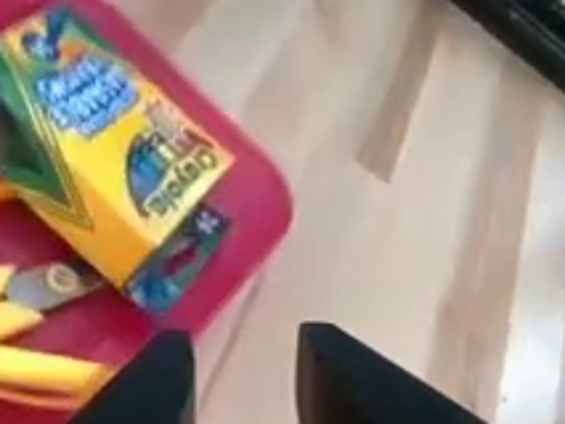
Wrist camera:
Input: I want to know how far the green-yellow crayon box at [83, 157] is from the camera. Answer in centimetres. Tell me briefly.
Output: From the viewpoint of this photo, the green-yellow crayon box at [83, 157] is 29.7 centimeters away.
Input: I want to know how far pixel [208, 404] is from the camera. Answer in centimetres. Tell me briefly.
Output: From the viewpoint of this photo, pixel [208, 404] is 32.4 centimeters away.
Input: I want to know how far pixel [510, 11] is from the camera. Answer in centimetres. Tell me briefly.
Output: From the viewpoint of this photo, pixel [510, 11] is 62.6 centimeters away.
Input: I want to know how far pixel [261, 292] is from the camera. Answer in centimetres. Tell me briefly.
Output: From the viewpoint of this photo, pixel [261, 292] is 37.1 centimeters away.
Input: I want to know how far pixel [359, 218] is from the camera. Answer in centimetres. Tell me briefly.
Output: From the viewpoint of this photo, pixel [359, 218] is 43.7 centimeters away.
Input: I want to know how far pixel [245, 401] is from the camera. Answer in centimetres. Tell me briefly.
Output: From the viewpoint of this photo, pixel [245, 401] is 33.5 centimeters away.
